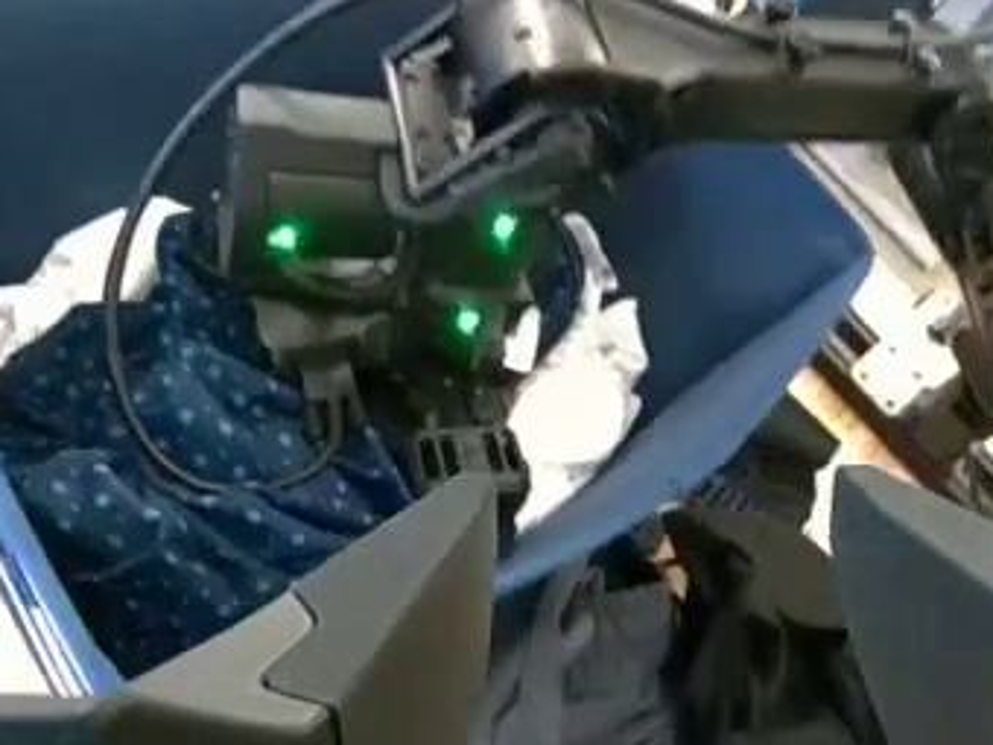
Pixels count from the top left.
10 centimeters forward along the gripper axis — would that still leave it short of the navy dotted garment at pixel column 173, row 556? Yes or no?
Yes.
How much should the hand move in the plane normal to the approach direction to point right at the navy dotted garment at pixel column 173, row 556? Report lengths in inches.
You'd move 5.9 inches to the left and 5.0 inches down.
